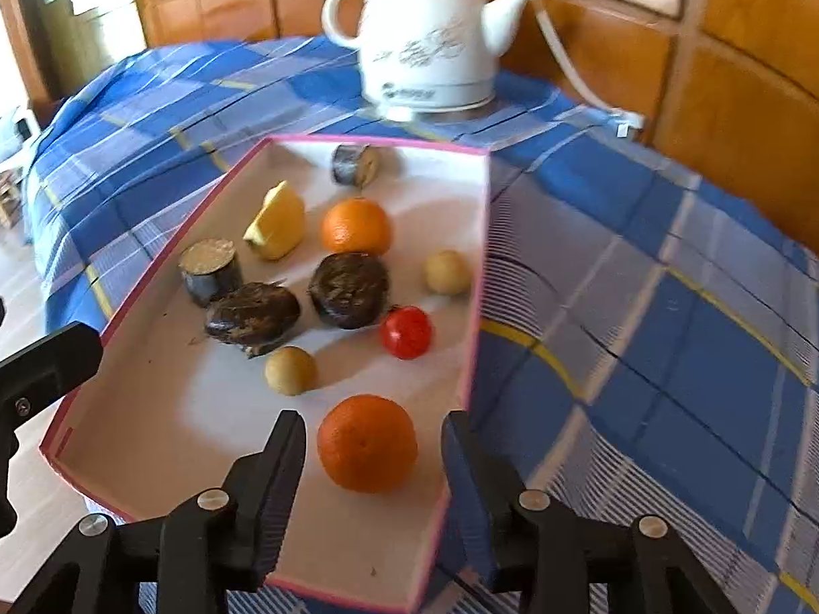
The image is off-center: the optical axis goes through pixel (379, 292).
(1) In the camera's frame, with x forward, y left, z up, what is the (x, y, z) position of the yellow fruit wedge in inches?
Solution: 9.7, 2.3, 2.2
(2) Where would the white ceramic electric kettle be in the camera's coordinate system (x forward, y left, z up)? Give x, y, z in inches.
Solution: 12.6, -2.1, 10.2
